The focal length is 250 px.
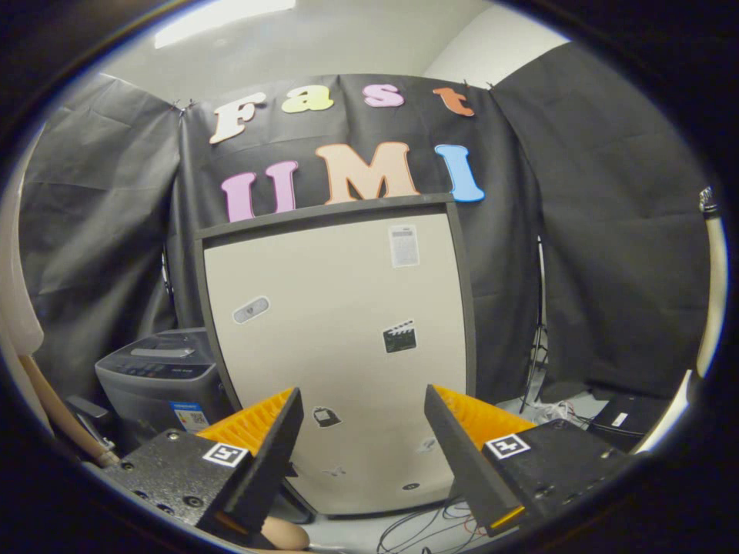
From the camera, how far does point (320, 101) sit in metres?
0.794

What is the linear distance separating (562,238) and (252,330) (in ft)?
3.523

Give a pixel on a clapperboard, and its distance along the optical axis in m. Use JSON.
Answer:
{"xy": [399, 337], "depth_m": 0.312}

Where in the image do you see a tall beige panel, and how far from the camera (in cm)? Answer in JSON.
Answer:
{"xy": [336, 338], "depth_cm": 30.1}

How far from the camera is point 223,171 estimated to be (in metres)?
0.759

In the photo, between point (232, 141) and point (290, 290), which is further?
point (232, 141)

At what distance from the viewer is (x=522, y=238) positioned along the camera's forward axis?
0.884 meters

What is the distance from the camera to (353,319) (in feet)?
1.000

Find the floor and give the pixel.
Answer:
[359,531]

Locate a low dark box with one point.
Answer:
(624, 419)

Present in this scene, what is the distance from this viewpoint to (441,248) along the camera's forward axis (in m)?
0.324

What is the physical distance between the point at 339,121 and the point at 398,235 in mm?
823

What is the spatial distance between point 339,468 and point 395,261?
1.269ft

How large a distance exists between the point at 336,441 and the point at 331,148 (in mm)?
956

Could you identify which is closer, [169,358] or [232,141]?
[169,358]

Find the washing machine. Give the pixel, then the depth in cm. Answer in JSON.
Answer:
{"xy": [162, 381], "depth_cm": 26.8}

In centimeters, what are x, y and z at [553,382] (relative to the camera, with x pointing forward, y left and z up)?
(81.8, -84.6, -53.7)

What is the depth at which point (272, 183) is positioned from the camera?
781 millimetres

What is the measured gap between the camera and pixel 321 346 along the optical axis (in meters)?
0.297

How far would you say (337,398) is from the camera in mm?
296

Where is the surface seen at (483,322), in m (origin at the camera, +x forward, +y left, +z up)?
(0.854, -0.421, -0.187)
